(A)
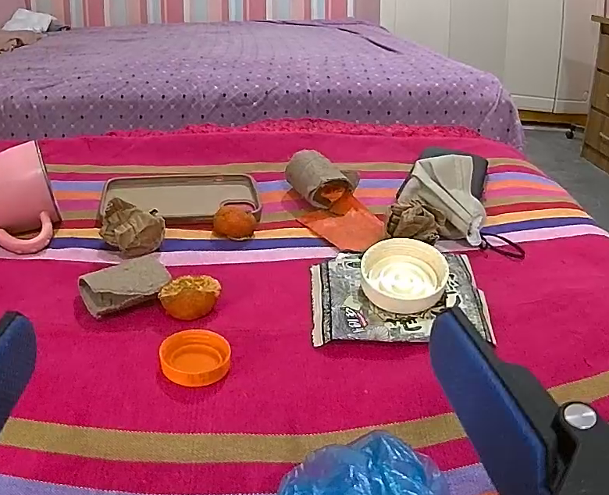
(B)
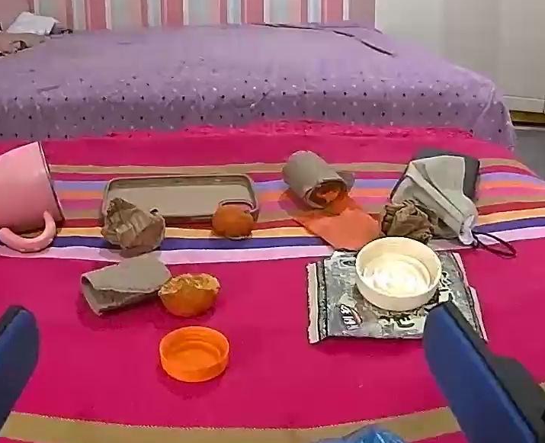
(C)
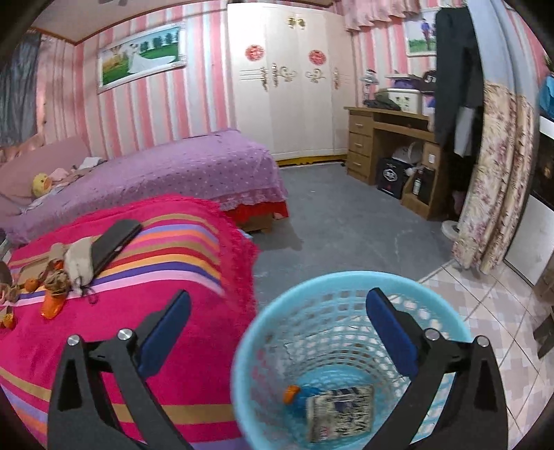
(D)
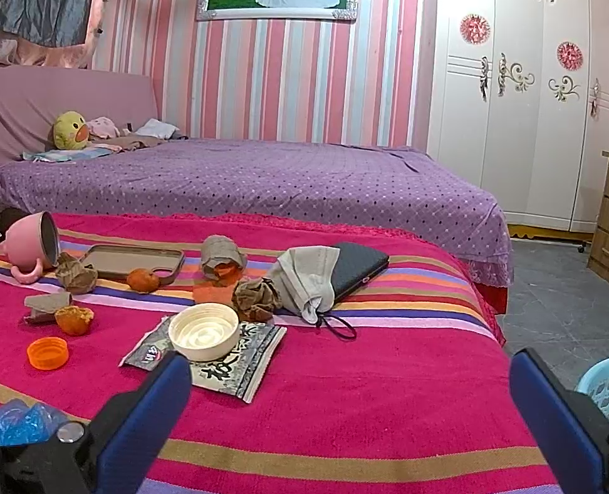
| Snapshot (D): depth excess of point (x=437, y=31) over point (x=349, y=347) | 176.5 centimetres |
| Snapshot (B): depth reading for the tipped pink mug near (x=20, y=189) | 36.3 centimetres |
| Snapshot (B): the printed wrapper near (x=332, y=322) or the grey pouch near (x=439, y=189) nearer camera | the printed wrapper |
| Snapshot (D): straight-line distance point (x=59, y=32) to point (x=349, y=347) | 232.3 centimetres |
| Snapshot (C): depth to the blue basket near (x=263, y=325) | 19.3 centimetres |
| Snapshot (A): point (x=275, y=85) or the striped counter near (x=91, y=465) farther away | point (x=275, y=85) |
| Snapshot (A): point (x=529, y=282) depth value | 35.6 centimetres |
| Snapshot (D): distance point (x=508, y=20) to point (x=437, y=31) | 54.1 centimetres |
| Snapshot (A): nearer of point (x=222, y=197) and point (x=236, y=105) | point (x=222, y=197) |
